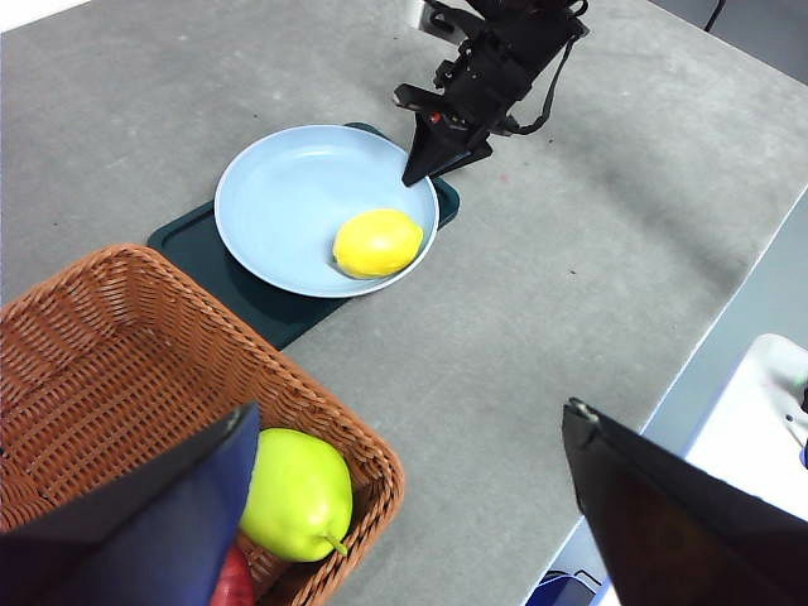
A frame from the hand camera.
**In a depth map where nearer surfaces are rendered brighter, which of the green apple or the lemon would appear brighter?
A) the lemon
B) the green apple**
B

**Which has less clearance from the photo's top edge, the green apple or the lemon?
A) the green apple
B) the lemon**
B

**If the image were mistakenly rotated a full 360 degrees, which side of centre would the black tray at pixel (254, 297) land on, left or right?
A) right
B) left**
B

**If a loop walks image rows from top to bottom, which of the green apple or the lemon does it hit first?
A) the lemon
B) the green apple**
A

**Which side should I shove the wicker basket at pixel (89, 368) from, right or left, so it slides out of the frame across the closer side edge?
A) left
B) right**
B

